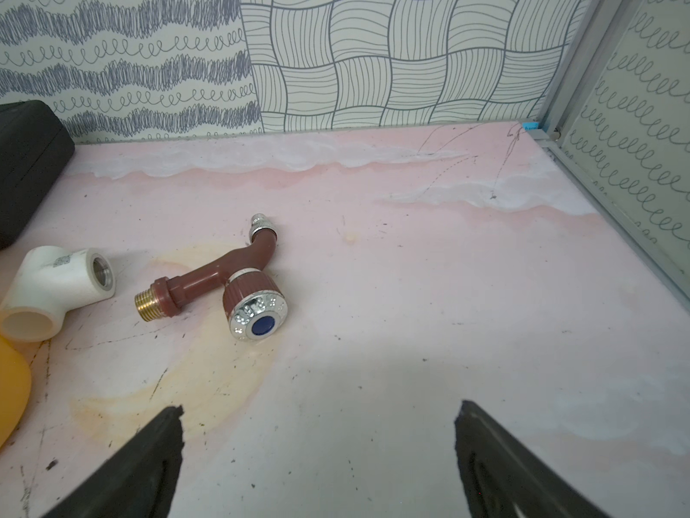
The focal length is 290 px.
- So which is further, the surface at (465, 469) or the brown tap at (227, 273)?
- The farther one is the brown tap at (227, 273).
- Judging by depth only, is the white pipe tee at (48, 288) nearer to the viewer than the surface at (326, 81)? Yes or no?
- Yes.
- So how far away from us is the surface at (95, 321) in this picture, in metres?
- It's 0.20 m away.
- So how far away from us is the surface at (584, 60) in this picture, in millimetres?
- Depth: 360 mm.
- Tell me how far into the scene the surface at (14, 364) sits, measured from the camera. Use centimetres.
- About 15 cm.
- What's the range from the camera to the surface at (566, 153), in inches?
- About 17 in.
